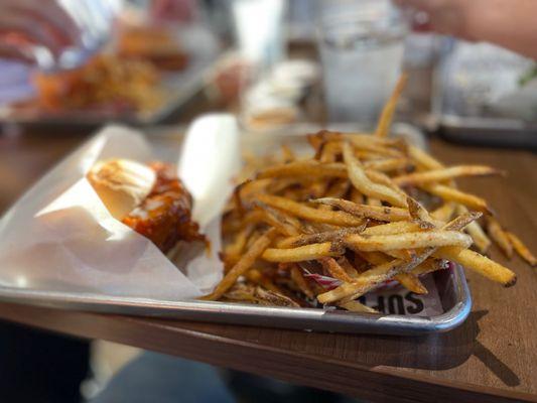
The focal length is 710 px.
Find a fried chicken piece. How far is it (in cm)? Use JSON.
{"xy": [165, 212], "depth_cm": 56.2}
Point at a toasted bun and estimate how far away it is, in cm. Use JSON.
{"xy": [121, 184], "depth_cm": 58.0}
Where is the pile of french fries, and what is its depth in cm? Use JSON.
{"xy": [355, 222], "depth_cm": 50.0}
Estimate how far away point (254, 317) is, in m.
0.495
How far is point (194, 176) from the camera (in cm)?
67.1
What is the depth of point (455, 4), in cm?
71.0
